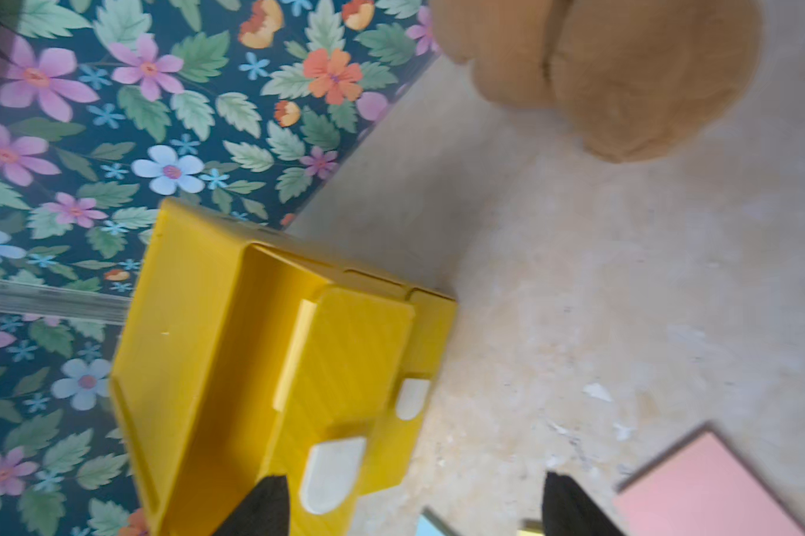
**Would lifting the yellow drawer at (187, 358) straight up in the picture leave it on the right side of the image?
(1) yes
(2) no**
2

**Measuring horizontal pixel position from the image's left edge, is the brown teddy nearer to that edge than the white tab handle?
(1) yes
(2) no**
2

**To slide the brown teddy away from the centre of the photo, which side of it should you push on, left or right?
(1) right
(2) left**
2

